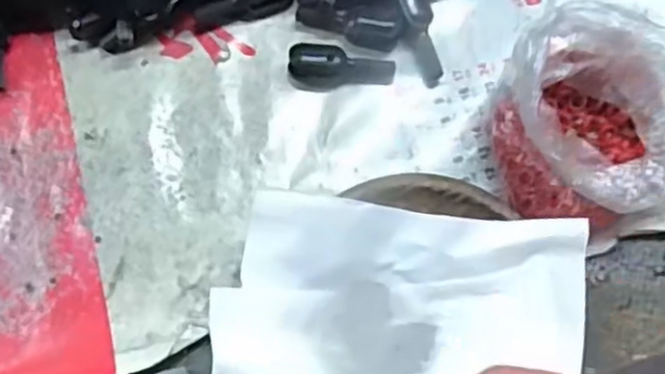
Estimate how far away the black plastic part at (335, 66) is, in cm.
30.4
